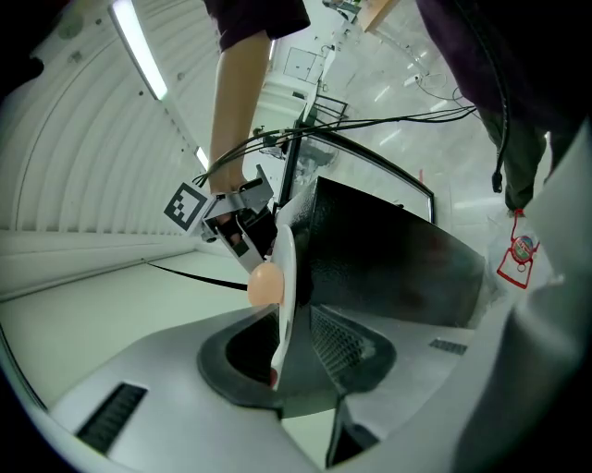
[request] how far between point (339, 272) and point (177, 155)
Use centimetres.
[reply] approximately 327.9 cm
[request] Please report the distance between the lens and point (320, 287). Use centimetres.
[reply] approximately 11.1 cm
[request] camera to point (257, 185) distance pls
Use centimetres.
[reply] approximately 20.4 cm
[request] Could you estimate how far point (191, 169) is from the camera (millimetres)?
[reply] approximately 2599 mm
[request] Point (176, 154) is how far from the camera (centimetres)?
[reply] approximately 189.8 cm
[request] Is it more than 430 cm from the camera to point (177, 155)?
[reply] no
